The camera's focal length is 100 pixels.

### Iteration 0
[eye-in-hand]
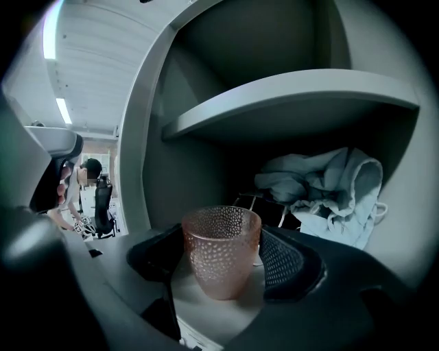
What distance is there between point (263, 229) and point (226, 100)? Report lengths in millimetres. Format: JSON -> {"answer_mm": 111}
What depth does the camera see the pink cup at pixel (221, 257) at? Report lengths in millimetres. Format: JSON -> {"answer_mm": 60}

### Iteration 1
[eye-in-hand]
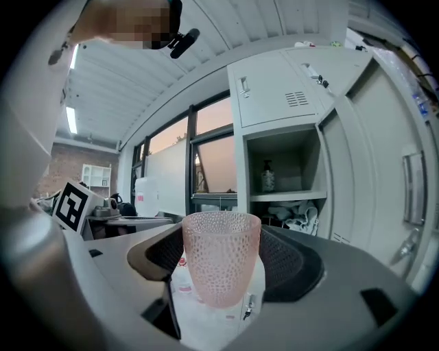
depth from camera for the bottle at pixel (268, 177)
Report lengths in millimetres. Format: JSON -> {"answer_mm": 502}
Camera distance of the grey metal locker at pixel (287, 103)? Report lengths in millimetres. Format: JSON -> {"answer_mm": 266}
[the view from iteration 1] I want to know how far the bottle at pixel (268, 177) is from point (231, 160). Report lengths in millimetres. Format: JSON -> {"answer_mm": 781}
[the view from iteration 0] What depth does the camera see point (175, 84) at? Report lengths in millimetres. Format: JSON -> {"answer_mm": 137}
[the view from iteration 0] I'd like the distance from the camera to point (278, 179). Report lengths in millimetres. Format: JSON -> {"answer_mm": 191}
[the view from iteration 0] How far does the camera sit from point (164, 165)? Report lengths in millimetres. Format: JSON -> {"answer_mm": 135}
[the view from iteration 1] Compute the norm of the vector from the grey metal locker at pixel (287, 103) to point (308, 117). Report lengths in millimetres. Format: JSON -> {"answer_mm": 84}
